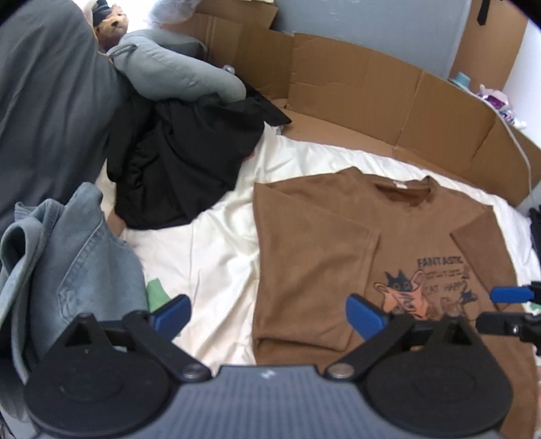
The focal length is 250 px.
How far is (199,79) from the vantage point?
0.322 meters

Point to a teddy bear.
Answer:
[113, 24]

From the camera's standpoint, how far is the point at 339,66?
1.427 ft

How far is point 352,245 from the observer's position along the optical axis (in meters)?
0.332

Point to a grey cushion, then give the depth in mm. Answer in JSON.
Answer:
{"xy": [176, 70], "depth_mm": 300}

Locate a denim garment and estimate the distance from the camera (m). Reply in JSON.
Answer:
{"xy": [78, 256], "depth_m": 0.200}

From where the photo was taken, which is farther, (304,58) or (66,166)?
(304,58)

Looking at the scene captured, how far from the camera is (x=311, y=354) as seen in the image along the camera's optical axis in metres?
0.256

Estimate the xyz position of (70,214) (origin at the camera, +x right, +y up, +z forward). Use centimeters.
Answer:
(-20.8, 2.3, 20.1)

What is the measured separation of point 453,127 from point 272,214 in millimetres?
468

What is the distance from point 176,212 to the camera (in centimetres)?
32.8

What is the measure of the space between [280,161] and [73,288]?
0.347 meters

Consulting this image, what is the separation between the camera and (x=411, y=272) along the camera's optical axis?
0.319m

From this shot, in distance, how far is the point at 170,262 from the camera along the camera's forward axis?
0.291 meters

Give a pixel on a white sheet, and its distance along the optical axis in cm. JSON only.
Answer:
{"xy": [220, 243], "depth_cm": 31.4}

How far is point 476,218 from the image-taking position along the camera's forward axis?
1.294 feet

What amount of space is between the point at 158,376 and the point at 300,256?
0.889 ft

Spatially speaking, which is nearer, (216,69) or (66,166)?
(66,166)

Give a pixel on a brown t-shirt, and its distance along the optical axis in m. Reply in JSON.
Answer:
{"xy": [321, 243], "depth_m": 0.328}

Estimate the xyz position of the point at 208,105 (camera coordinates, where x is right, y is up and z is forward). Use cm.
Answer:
(-9.0, 19.4, 32.5)

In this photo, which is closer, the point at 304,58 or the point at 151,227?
the point at 151,227

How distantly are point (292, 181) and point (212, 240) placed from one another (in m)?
0.156
